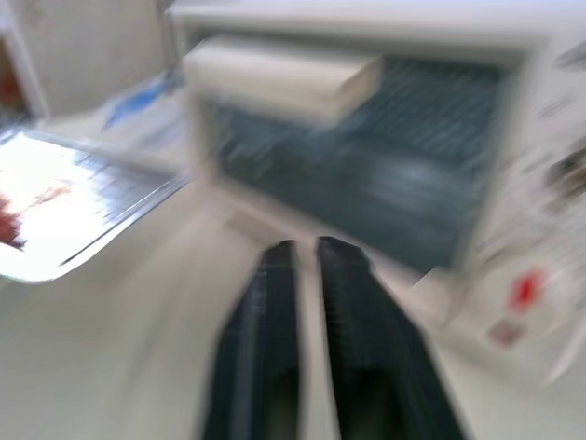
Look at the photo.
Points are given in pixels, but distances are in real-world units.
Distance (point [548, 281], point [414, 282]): 81 mm
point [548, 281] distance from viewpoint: 187 mm
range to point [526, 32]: 154 mm
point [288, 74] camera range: 211 mm
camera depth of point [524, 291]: 200 mm
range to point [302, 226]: 315 mm
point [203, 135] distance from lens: 353 mm
